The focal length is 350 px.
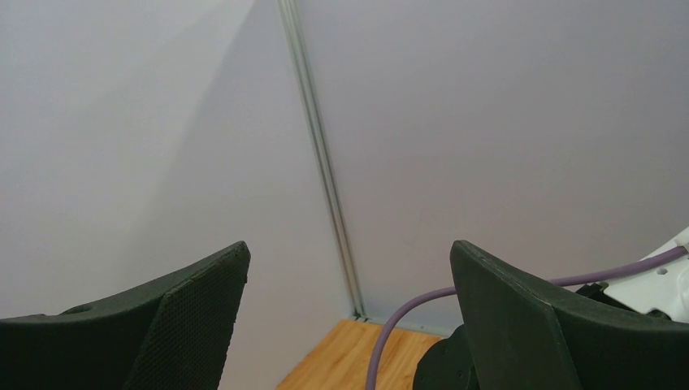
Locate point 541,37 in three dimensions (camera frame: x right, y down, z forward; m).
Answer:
(0.334, -0.281, 0.606)

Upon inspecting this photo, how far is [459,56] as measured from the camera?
2.253ft

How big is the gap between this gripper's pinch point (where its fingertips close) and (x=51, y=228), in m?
0.523

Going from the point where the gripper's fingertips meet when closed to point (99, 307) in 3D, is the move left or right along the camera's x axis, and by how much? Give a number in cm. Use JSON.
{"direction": "left", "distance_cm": 5.4}

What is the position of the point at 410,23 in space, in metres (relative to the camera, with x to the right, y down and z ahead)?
(0.123, -0.361, 0.717)

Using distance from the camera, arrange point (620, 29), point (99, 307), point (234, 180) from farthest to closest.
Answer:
point (234, 180) > point (620, 29) > point (99, 307)

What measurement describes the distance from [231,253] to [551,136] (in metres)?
0.675

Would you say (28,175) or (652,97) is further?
(652,97)

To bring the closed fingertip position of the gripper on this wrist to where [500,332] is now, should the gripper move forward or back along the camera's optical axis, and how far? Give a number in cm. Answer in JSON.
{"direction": "back", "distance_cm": 4.9}

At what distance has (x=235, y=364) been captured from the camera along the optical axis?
69.4cm

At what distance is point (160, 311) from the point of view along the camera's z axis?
0.080 m

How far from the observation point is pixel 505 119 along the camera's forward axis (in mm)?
675

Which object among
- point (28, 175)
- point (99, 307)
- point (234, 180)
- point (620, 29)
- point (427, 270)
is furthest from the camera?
point (427, 270)

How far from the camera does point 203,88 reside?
0.670 meters

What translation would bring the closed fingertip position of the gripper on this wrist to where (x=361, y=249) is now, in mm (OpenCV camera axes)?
(29, 119, 814)

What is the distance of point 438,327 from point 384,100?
23.18 inches

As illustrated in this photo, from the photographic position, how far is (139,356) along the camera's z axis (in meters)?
0.072

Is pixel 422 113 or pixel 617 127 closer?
pixel 617 127

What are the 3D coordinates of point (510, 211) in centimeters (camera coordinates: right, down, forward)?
(33.1, 2.7, 72.4)

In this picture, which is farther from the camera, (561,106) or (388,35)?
(388,35)

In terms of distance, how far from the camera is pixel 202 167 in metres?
0.660

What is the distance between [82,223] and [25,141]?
12.7 cm

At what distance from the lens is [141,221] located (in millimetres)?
568

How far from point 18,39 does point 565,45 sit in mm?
818

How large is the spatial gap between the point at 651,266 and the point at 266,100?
731 mm

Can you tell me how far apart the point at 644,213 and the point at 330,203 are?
2.179 feet

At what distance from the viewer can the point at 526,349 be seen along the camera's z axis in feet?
0.280
